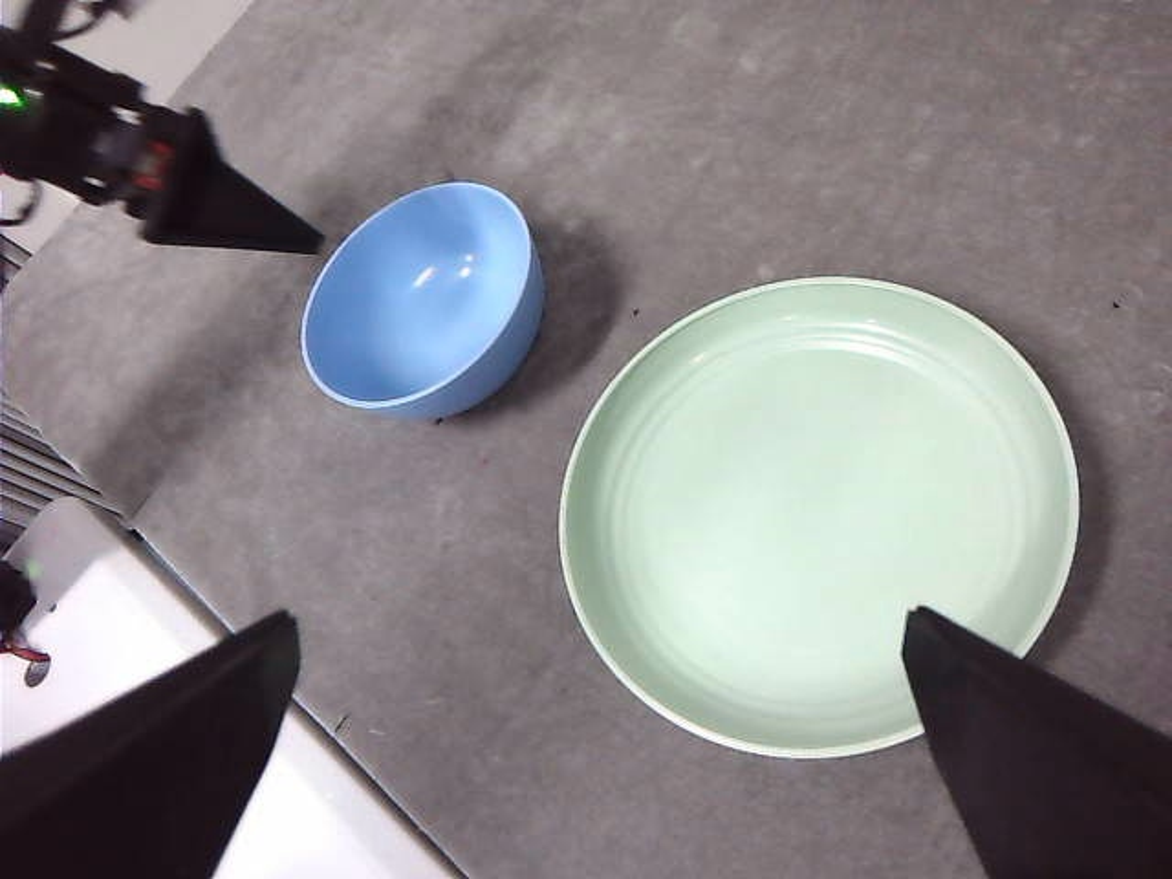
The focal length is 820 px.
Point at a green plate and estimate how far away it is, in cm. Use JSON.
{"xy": [828, 456], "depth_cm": 34.6}
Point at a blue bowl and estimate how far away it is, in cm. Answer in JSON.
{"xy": [422, 321], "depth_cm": 47.0}
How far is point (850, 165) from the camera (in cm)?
41.2
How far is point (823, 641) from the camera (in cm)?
31.5
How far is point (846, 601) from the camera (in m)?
0.32
